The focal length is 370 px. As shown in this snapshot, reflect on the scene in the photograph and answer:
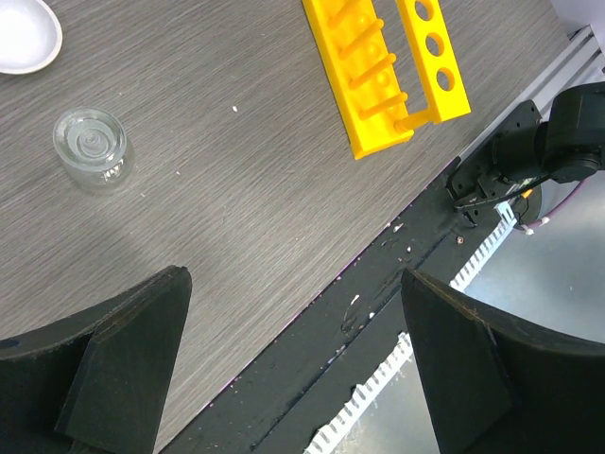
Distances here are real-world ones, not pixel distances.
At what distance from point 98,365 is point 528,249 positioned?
550mm

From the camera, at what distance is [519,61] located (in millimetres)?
511

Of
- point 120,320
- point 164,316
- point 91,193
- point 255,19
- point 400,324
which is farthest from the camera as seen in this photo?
point 400,324

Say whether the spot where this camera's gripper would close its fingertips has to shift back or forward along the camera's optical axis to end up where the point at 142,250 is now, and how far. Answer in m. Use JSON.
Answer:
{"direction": "forward", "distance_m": 0.157}

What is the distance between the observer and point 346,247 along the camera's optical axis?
0.386 metres

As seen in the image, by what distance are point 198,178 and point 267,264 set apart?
101mm

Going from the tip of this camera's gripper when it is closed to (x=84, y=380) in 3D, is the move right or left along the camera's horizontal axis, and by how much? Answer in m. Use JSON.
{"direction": "left", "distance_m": 0.042}

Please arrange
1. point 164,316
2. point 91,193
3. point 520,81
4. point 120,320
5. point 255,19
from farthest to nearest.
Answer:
point 520,81 → point 255,19 → point 91,193 → point 164,316 → point 120,320

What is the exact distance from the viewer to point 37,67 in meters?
0.262

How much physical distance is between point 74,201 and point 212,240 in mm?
111

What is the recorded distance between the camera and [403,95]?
33.4 cm

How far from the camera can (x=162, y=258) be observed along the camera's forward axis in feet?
1.023

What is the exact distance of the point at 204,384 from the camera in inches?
12.67

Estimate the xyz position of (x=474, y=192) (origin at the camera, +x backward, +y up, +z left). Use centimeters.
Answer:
(-44.7, 4.4, -20.7)

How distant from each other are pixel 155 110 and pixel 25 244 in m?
0.145

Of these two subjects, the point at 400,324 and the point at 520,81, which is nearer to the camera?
the point at 400,324

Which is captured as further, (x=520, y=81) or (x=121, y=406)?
(x=520, y=81)

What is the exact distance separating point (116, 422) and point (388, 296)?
0.346 m

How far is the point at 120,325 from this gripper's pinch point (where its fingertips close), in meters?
0.072

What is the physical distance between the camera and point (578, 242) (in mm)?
548

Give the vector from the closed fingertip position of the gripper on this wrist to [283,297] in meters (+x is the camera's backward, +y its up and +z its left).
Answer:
(-0.205, -0.047, 0.016)

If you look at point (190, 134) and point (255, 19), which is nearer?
point (190, 134)

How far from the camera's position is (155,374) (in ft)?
0.370

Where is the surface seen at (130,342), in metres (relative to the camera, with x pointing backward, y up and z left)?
(-0.097, -0.030, 0.045)

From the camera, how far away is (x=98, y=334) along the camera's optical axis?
0.267ft

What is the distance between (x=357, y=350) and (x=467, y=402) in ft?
0.993

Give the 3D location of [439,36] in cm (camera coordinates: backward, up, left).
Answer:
(-32.8, 17.2, -12.1)
